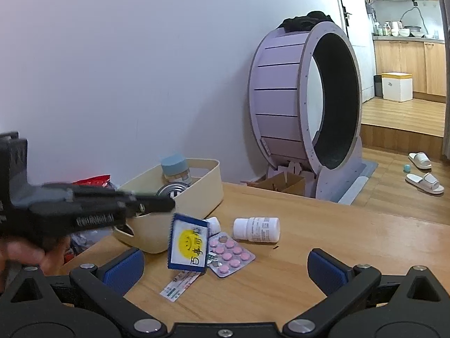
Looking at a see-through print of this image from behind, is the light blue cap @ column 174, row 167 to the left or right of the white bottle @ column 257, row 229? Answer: right
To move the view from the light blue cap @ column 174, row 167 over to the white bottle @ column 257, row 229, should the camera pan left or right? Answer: right
